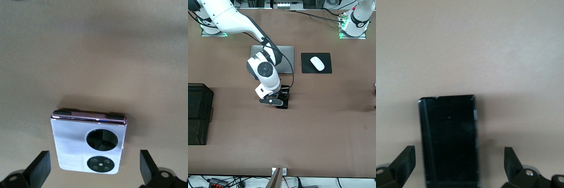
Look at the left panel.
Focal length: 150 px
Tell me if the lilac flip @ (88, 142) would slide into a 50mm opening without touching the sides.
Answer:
nope
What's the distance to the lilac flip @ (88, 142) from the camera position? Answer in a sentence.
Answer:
The camera sees the lilac flip @ (88, 142) at a depth of 158mm.
